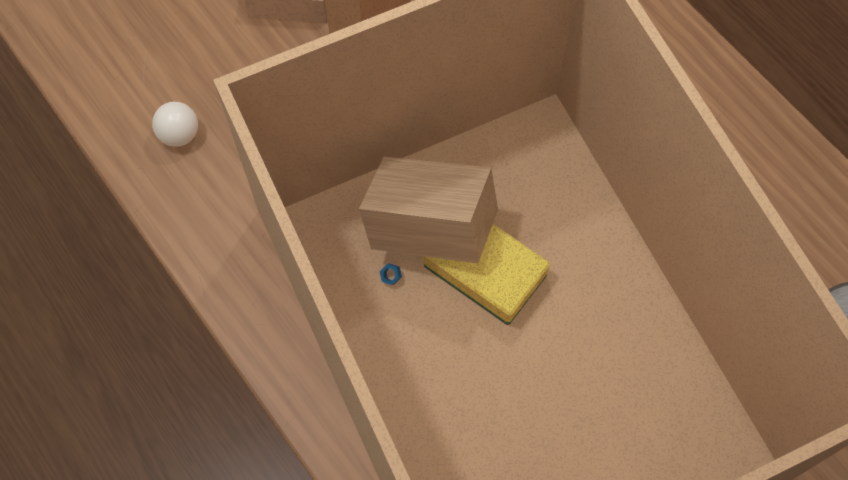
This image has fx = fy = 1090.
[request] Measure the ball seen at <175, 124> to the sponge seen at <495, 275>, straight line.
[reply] Roughly 12.2 inches in a straight line.
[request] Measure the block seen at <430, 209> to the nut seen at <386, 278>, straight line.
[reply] Roughly 3.6 inches in a straight line.
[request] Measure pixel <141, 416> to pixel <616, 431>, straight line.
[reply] Roughly 41.6 inches in a straight line.
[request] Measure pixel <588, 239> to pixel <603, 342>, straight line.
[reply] Roughly 3.7 inches in a straight line.
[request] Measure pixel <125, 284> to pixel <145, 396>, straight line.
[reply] Roughly 7.9 inches in a straight line.
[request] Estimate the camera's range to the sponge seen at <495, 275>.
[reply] Roughly 35.6 inches.
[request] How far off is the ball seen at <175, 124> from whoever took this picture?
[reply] Somewhere near 37.5 inches.
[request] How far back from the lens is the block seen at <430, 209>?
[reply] Looks like 34.0 inches.
